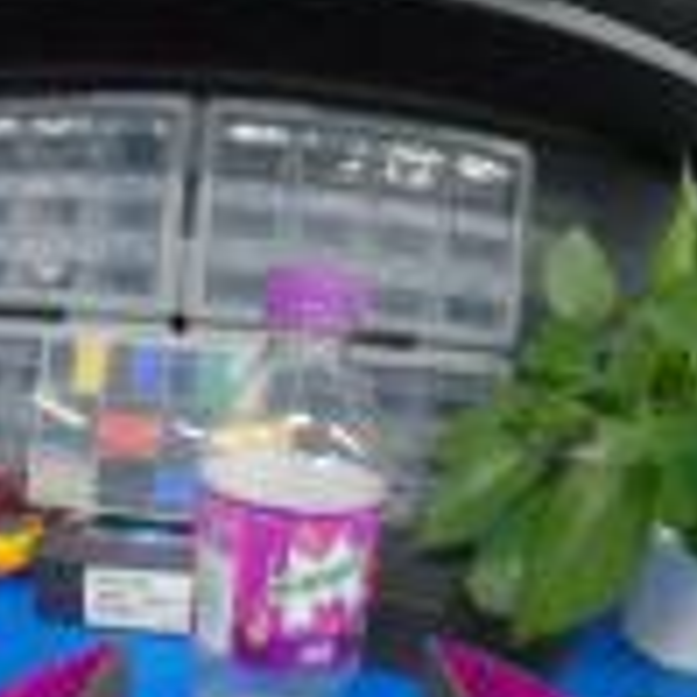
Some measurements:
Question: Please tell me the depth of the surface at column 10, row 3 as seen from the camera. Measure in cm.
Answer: That's 35.1 cm.

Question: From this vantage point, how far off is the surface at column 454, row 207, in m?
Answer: 0.496 m, roughly.

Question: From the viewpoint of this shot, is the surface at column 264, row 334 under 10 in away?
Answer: No

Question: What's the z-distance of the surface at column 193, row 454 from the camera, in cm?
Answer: Looks like 42.5 cm.

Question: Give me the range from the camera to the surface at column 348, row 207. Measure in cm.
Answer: Estimated at 48.2 cm.

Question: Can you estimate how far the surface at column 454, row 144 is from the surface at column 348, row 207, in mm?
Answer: roughly 105 mm

